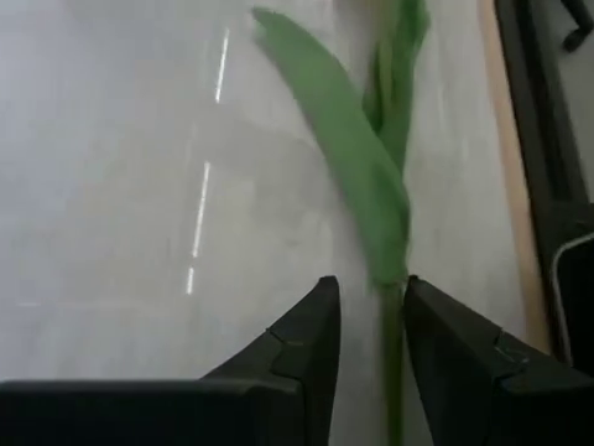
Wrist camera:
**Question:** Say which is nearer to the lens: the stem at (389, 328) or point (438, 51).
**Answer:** stem at (389, 328)

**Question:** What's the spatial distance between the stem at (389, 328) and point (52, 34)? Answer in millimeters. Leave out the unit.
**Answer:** 148

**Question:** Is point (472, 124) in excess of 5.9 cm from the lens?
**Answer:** Yes.

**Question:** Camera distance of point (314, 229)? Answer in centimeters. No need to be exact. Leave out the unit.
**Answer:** 12

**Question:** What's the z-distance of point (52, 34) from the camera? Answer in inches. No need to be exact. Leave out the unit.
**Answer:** 6

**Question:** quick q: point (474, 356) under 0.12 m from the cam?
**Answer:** Yes.

